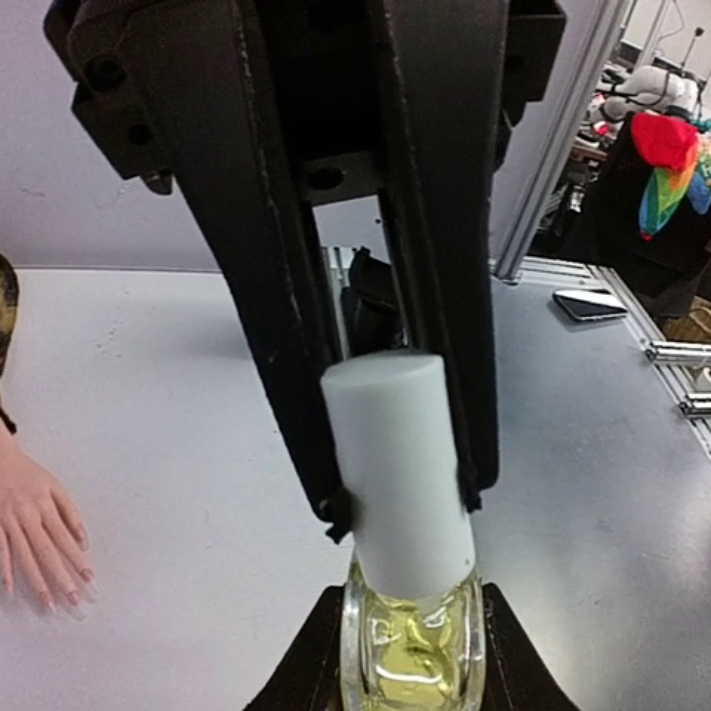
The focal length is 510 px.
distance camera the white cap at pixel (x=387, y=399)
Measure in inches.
2.3 in.

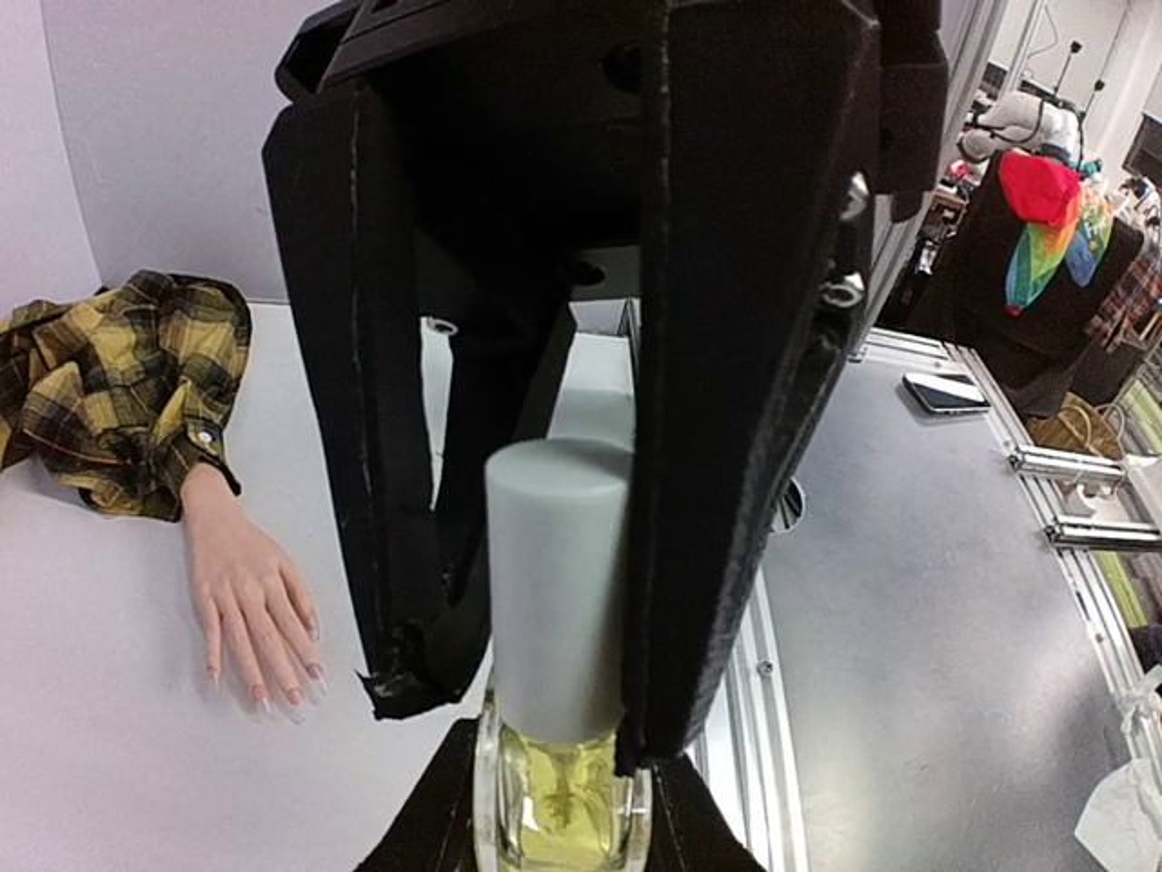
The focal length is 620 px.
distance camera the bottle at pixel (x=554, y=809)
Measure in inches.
2.5 in.

